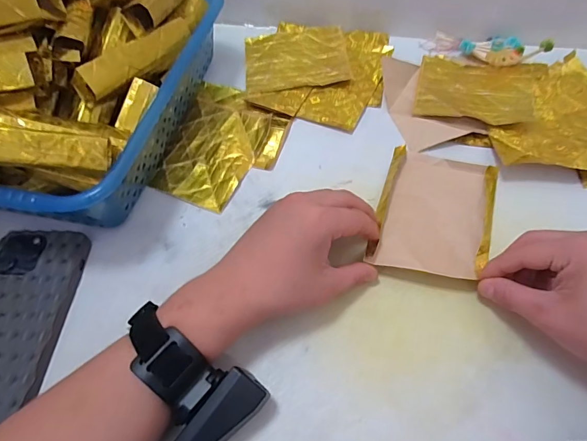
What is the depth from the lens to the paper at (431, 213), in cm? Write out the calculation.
Edge pixels: (448, 160), (423, 272)
Physical size across the line of sight ~ 11.1 cm
Size in the image = sqrt((448 - 423)**2 + (272 - 160)**2) = 115 px
Focal length ~ 400 px
Distance from the camera = focal length * physical size / size in the image = 400 * 11.1 / 115 = 38.6 cm
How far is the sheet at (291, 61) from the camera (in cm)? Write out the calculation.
Edge pixels: (245, 67), (347, 52)
Physical size across the line of sight ~ 13.3 cm
Size in the image = sqrt((347 - 245)**2 + (67 - 52)**2) = 103 px
Distance from the camera = focal length * physical size / size in the image = 400 * 13.3 / 103 = 51.7 cm
